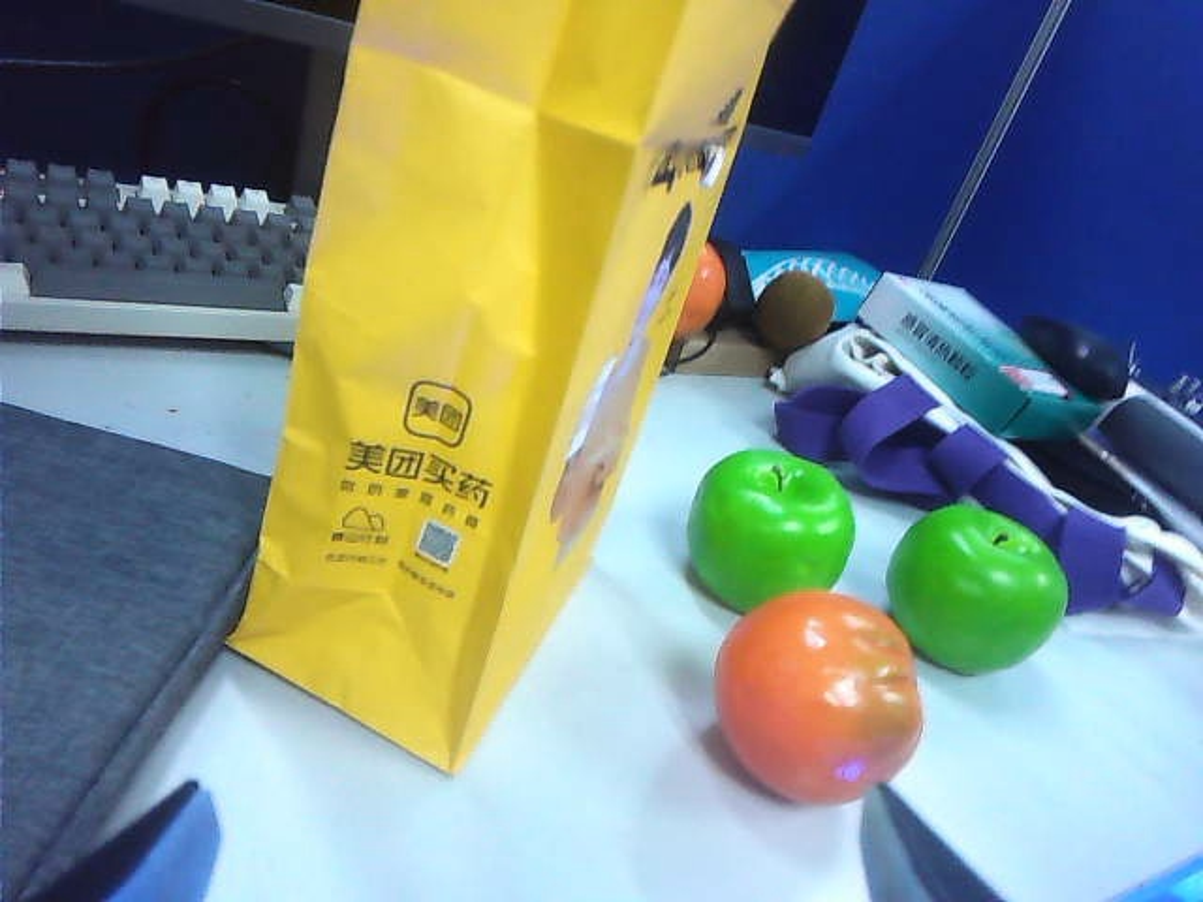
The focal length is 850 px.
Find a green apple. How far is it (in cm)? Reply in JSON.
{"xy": [771, 515], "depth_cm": 38.8}
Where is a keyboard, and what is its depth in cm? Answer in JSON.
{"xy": [160, 258], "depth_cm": 46.9}
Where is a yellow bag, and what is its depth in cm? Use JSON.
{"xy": [532, 151], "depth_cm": 21.7}
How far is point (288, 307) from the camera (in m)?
0.481
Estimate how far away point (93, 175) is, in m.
0.498
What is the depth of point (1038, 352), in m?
0.618
